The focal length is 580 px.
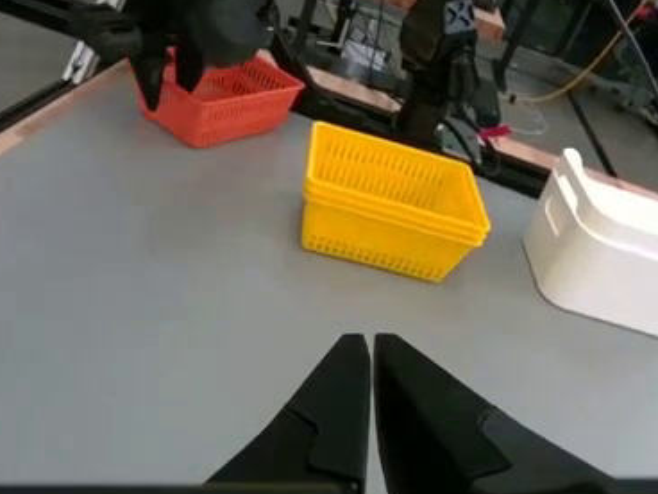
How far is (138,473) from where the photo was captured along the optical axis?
293 millimetres

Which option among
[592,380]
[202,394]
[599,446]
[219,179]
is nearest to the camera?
[202,394]

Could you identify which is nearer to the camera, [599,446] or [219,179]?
[599,446]

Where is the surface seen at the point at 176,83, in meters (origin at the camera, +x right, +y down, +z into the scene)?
(-0.141, -0.150, 0.542)

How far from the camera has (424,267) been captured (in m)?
0.488

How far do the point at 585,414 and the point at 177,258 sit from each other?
0.324 meters

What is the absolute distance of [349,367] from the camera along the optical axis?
0.089 metres

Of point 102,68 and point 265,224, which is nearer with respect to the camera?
point 265,224

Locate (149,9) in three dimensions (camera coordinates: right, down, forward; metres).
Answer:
(-0.139, -0.183, 0.455)

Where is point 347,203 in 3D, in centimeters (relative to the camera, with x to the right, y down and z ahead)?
(1.4, -3.3, 44.5)

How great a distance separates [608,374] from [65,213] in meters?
0.448

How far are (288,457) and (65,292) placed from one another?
35.4 cm

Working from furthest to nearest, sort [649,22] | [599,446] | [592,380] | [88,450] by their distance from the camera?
[649,22] > [592,380] > [599,446] > [88,450]

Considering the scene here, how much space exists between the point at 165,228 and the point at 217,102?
14.8 cm

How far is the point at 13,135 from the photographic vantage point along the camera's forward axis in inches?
19.67

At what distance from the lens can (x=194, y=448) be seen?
1.028 feet

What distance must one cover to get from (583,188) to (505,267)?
0.104m

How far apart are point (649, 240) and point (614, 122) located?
3.790 m

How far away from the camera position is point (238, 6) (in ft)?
1.465

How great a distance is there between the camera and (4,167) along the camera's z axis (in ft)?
1.510

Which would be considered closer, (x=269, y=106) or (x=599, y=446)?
(x=599, y=446)

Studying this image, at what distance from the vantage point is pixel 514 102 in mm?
3536

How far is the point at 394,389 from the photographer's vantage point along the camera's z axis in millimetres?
87
